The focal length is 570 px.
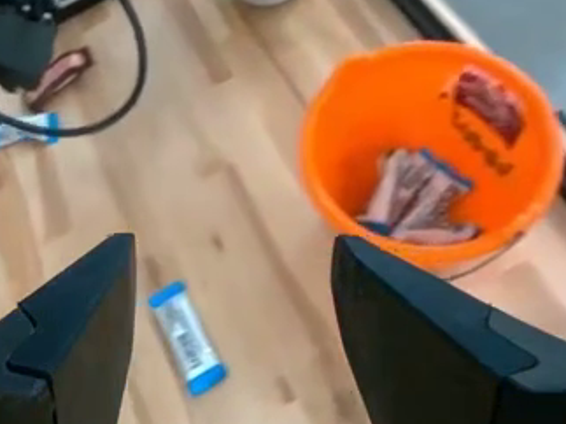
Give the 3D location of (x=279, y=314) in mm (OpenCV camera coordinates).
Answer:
(-5, 88, 509)

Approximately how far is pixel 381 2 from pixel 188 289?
0.365m

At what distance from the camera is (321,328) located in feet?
1.641

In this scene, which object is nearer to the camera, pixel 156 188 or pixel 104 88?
pixel 156 188

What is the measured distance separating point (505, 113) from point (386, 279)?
38.7 centimetres

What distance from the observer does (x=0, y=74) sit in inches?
16.37

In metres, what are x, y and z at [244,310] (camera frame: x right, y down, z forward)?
(-0.036, 0.087, 0.513)

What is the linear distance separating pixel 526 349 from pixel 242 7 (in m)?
0.632

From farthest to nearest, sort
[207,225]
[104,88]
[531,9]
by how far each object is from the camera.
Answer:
[531,9]
[104,88]
[207,225]

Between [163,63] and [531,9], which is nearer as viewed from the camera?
[163,63]

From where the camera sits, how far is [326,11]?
0.626m

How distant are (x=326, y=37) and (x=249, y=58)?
0.278 ft

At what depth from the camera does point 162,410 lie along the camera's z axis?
0.490 meters

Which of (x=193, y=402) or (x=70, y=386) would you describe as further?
(x=193, y=402)

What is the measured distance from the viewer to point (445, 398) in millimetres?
74

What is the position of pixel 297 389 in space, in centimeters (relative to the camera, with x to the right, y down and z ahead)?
(0.9, 14.4, 48.4)

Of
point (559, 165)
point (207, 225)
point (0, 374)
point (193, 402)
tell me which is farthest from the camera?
point (207, 225)

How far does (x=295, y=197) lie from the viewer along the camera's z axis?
21.57 inches

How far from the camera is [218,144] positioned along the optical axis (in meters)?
0.581

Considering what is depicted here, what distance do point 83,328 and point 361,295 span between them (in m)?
0.045

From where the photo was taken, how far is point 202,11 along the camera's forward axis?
0.653 meters

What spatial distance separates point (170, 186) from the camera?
22.47 inches
